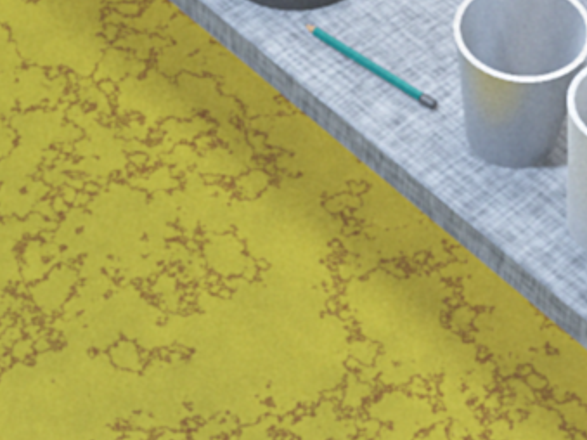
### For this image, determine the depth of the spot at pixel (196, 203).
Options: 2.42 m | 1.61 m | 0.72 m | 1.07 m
2.42 m

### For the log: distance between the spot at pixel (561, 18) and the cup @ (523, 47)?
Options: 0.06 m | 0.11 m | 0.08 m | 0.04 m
0.04 m

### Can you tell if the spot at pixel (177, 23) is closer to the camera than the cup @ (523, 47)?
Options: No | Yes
No

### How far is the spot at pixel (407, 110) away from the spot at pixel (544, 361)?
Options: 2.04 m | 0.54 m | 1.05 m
1.05 m

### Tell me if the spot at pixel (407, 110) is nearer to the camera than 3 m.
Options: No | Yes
Yes

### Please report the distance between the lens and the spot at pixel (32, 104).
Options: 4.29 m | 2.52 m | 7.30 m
2.52 m

